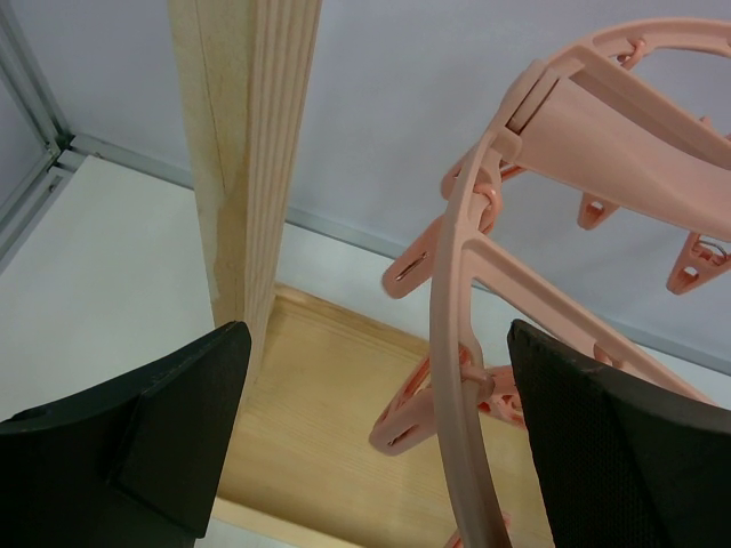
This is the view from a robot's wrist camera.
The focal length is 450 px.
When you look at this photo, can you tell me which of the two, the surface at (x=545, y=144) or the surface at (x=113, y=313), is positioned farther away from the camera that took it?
the surface at (x=113, y=313)

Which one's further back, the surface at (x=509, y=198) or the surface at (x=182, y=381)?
The surface at (x=509, y=198) is deeper.

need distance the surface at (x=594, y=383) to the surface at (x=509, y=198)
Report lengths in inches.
Close to 17.5 inches.

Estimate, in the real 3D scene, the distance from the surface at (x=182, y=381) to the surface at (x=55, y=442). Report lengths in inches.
It's about 1.5 inches.

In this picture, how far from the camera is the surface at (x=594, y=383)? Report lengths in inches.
The camera is 3.5 inches from the surface at (x=594, y=383).

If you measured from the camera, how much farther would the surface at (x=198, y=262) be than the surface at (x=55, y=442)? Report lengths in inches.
Close to 18.9 inches.

